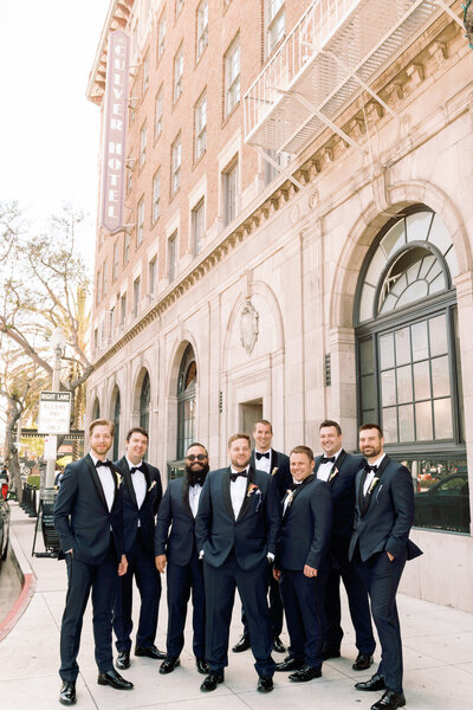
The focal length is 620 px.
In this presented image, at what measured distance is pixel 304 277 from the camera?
483 inches

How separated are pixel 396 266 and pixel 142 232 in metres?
18.7

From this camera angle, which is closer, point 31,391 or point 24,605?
point 24,605

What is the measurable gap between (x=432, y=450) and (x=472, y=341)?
1876mm

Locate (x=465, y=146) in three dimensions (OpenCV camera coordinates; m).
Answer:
(3.00, -2.74, 8.16)

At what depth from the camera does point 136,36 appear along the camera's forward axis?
106 ft

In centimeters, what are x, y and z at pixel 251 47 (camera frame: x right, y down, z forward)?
(38, -785, 1590)

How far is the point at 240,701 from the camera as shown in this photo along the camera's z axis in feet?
15.7

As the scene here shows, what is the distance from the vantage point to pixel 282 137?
11.9m

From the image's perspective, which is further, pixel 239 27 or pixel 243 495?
pixel 239 27

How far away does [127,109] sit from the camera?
1184 inches

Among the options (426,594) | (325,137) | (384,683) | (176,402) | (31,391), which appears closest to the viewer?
(384,683)

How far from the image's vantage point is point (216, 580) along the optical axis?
17.5 feet

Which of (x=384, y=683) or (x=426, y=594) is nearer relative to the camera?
(x=384, y=683)

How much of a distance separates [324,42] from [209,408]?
406 inches

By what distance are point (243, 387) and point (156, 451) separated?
8116mm

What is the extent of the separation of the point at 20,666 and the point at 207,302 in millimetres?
12925

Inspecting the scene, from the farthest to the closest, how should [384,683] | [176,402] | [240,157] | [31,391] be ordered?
[31,391], [176,402], [240,157], [384,683]

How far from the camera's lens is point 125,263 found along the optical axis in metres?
30.1

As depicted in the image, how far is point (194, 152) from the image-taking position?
68.1 feet

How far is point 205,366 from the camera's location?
17.6 m

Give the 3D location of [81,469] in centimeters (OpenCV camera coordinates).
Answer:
(-134, 99, 537)

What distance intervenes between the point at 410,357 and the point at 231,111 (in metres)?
10.6
